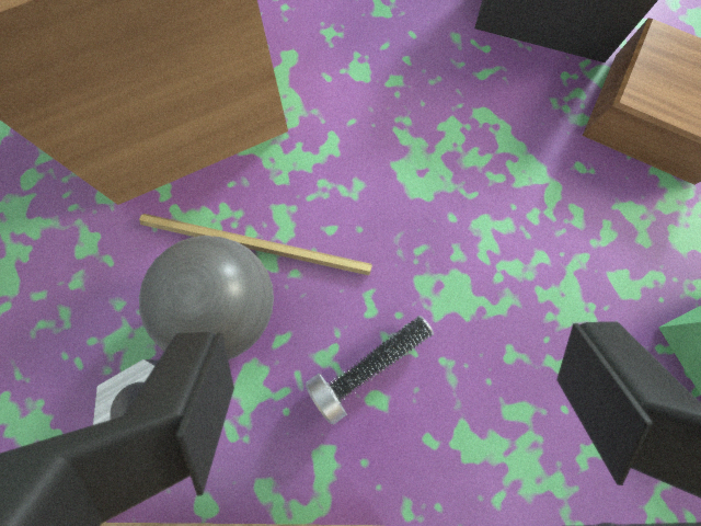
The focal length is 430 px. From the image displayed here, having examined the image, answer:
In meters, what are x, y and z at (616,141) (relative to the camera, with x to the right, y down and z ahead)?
(0.097, -0.044, 0.158)

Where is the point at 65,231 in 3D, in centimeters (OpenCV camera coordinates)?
(-10.1, -1.1, 15.3)

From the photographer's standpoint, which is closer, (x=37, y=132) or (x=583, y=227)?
(x=37, y=132)

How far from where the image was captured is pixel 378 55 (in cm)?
17.2

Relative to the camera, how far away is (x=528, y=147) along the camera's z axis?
0.163m

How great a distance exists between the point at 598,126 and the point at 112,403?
0.607 ft

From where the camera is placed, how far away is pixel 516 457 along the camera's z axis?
0.452 ft

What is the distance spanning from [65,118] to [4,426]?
100mm

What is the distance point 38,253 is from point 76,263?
1.4 centimetres

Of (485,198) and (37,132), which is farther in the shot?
(485,198)

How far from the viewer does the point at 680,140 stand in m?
0.145

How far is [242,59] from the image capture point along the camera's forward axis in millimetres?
120

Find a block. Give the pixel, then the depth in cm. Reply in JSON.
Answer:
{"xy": [137, 86], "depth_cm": 11.2}

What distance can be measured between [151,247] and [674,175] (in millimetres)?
191

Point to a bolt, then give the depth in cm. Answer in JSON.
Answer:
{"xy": [364, 370], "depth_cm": 13.3}

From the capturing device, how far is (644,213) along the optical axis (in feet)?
0.518

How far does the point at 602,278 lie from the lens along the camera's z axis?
0.498 ft

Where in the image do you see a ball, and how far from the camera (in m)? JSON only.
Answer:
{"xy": [207, 293], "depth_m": 0.111}

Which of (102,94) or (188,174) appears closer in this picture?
(102,94)

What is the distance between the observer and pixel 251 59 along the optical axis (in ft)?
0.400
